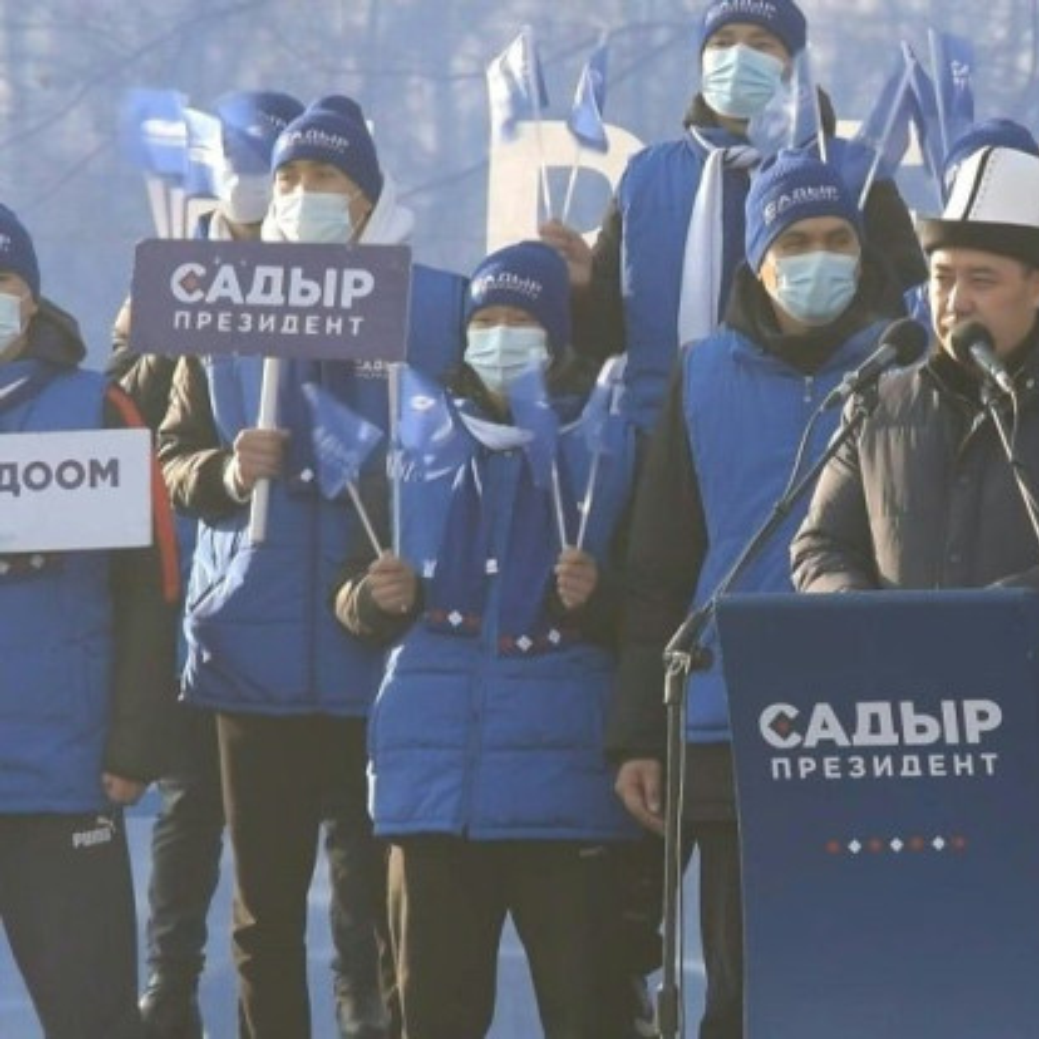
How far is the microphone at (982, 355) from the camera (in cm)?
1032.0
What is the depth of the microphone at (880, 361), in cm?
990.8
